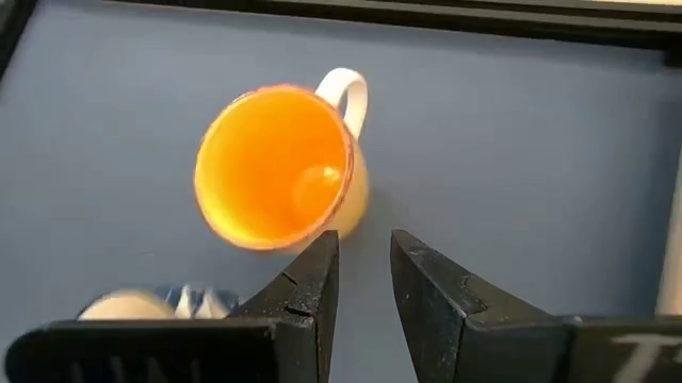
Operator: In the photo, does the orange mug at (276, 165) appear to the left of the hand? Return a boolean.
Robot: True
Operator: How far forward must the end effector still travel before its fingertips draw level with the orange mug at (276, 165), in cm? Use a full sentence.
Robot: Moving straight along its axis, the tool tip reaches the level of the orange mug at (276, 165) after 12.6 centimetres.
